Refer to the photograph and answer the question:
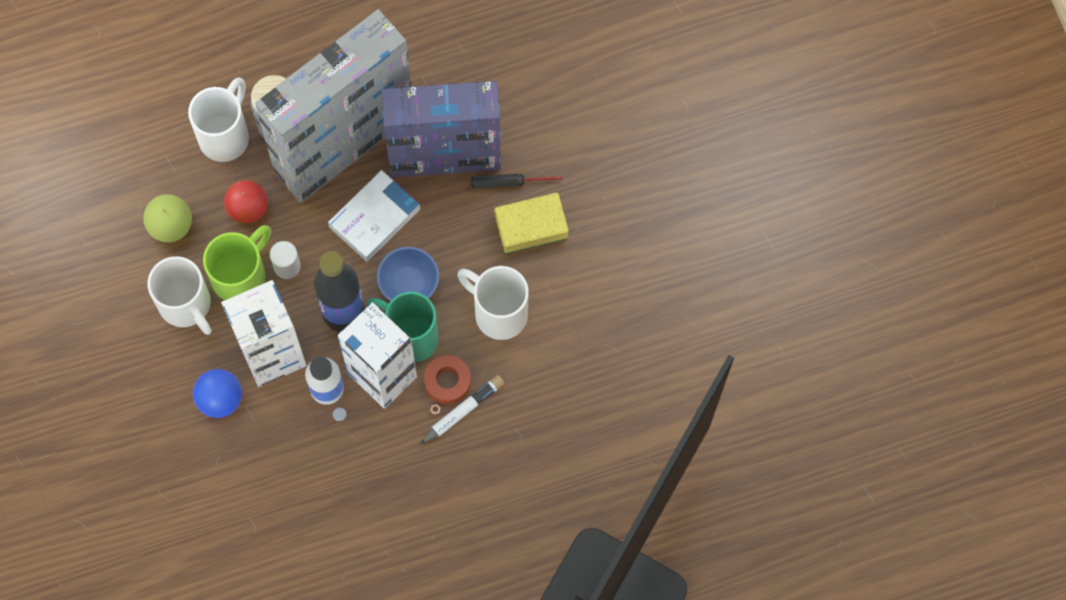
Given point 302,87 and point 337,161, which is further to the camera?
point 337,161

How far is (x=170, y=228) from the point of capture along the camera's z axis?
321.1cm

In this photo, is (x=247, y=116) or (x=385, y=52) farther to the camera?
(x=247, y=116)

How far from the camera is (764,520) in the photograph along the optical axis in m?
3.155

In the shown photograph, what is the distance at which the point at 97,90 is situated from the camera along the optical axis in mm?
3327

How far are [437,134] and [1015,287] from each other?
0.848 m

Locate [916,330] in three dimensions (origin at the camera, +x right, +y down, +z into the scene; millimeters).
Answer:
(540, 43, 3234)

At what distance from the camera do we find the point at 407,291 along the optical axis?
10.631 ft

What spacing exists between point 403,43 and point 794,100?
0.619m

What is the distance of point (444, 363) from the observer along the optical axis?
125.78 inches

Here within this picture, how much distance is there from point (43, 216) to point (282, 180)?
34.4cm

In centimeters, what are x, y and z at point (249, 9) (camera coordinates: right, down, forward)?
(-41.5, -42.6, 336.6)

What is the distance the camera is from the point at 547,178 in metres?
3.283

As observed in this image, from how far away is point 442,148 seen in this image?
3.193m

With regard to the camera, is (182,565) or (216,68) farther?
(216,68)

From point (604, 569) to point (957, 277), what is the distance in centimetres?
75.0

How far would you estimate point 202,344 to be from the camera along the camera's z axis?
126.75 inches
